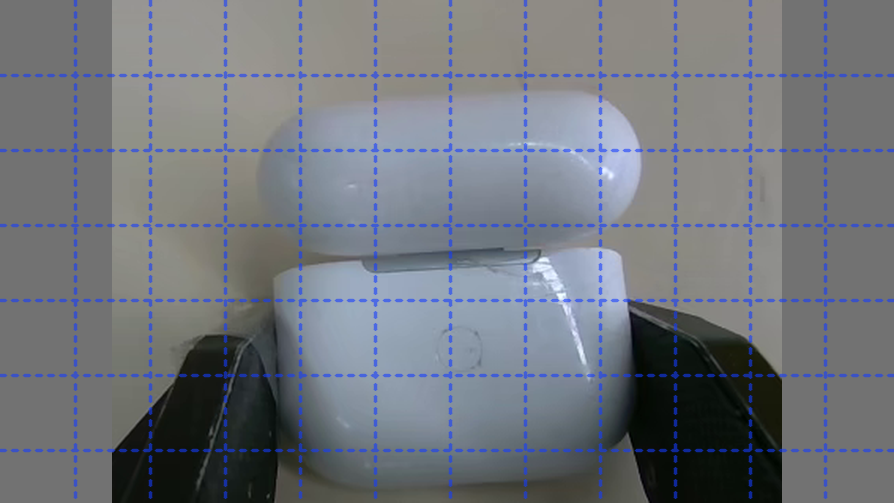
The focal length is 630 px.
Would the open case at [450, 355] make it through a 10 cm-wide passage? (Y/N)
Y
